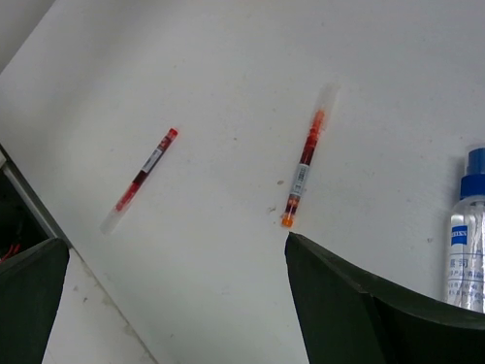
1. To tow the bottle at 472,236 further from the centre of the photo, which side of it should the rope be tied to, left or right?
right
2. Suppose the picture is rotated 360 degrees. Which side of the gripper would the bottle at 472,236 then be on, right or left?
right
